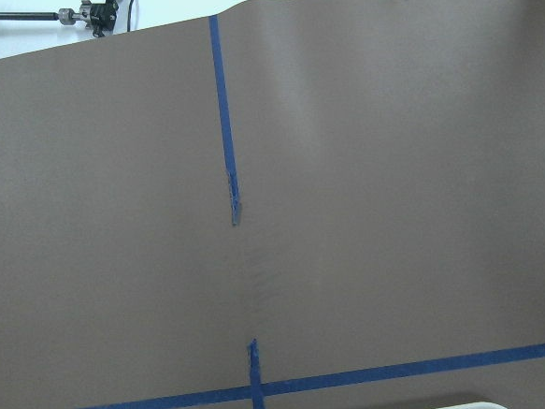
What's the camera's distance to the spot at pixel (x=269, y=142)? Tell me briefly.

Roughly 43.8 cm.

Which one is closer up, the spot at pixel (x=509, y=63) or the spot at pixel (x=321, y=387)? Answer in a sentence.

The spot at pixel (x=321, y=387) is in front.

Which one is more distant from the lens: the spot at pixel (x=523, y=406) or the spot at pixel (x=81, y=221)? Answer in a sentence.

That would be the spot at pixel (x=81, y=221).

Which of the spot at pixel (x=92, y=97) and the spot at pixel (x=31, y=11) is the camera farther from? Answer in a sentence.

The spot at pixel (x=31, y=11) is further away.

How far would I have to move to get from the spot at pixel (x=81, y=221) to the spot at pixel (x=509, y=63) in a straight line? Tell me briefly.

Straight line: 45.6 cm.

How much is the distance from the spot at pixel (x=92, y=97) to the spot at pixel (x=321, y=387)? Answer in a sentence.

I get 38.3 cm.

